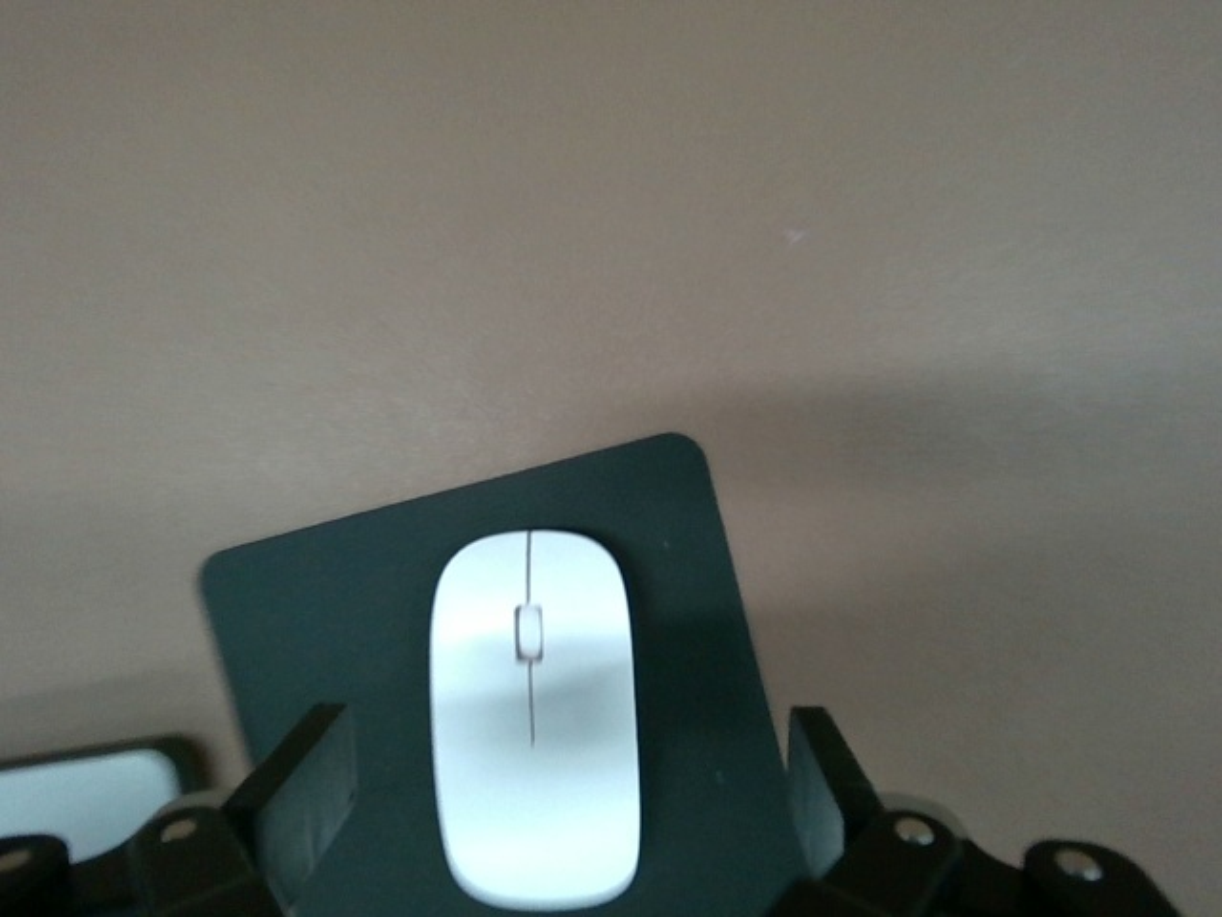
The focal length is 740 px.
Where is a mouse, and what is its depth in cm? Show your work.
Position in the image: (531, 682)
Opposite edges: (432, 725), (634, 715)
Size in pixels = √((634 − 432)² + (725 − 715)²) = 202 px
Real size ≈ 5.6 cm
Distance from the camera = focal length × real size / size in pixels = 740 × 5.6 / 202 = 20.5 cm
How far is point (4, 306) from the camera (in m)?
0.229
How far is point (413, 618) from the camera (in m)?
0.229
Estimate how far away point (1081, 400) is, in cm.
22.5
